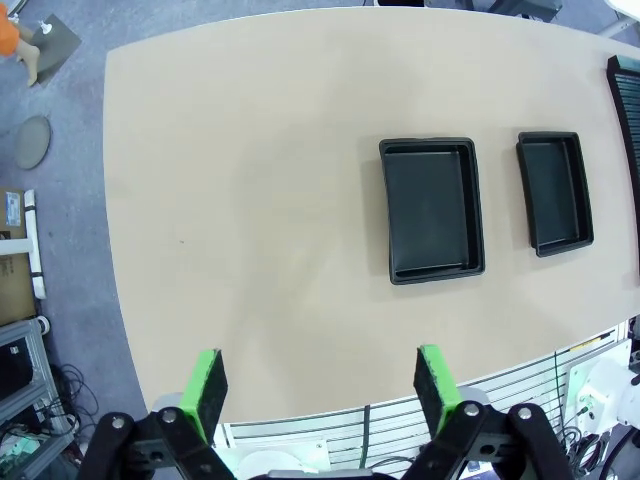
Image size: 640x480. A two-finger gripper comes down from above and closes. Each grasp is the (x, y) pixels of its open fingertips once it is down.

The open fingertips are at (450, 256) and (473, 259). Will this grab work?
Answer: No

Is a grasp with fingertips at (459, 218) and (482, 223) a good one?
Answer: Yes

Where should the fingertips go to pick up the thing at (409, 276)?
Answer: [[454, 224], [488, 224]]

